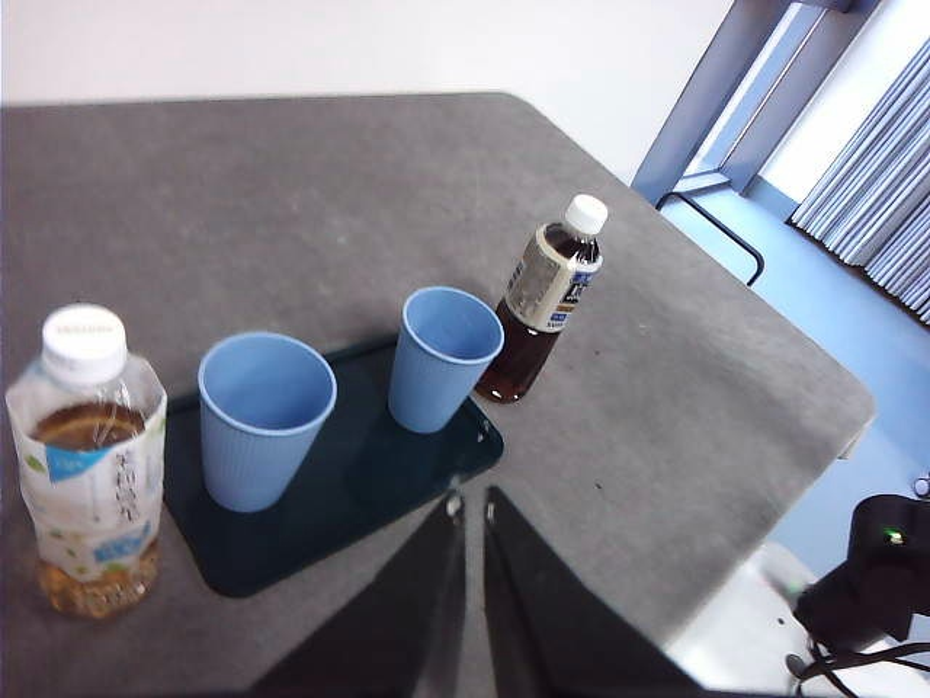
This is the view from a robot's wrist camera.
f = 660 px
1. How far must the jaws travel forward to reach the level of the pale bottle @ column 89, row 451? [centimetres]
15.9 centimetres.
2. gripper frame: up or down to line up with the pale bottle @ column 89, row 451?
Down.
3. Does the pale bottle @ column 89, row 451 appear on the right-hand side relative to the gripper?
No.
